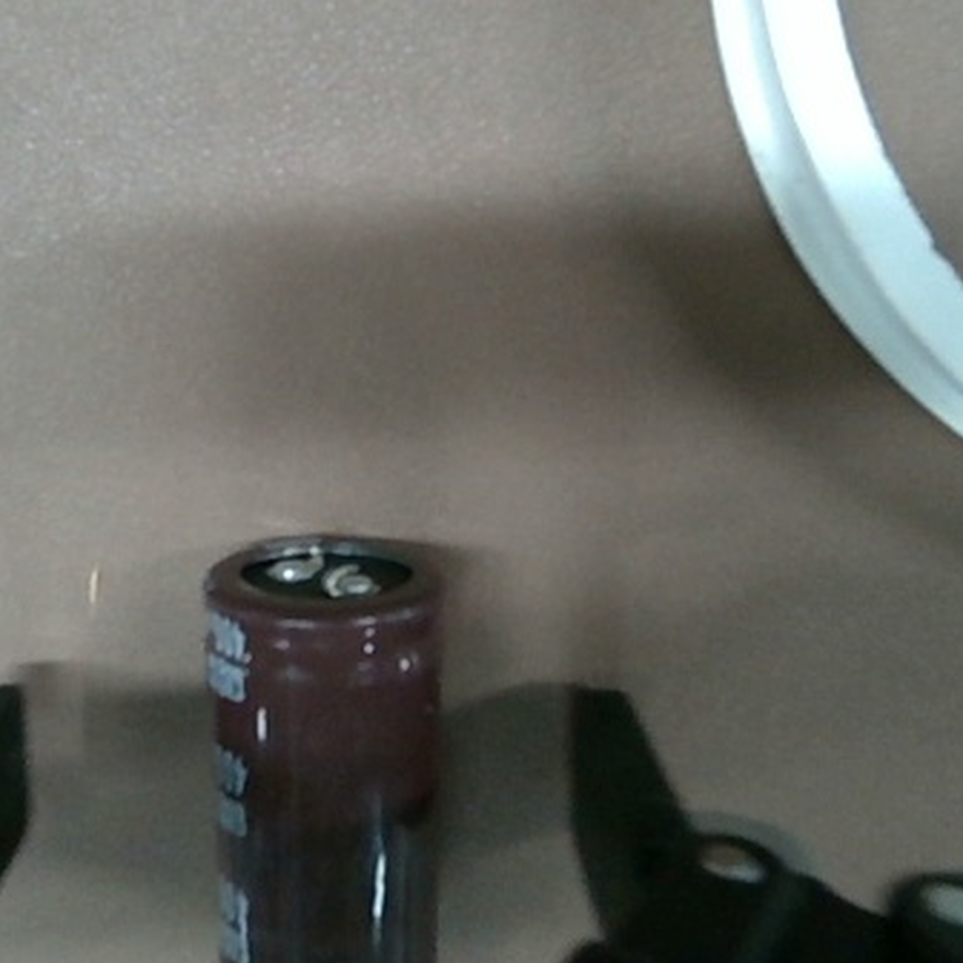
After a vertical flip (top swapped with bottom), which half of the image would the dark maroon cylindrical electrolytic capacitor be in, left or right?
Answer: Left
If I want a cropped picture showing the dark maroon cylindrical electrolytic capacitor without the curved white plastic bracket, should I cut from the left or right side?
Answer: Right
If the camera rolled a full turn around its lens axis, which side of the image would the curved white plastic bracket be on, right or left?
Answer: Right
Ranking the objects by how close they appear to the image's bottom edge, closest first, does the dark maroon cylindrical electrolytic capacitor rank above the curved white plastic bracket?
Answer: Yes
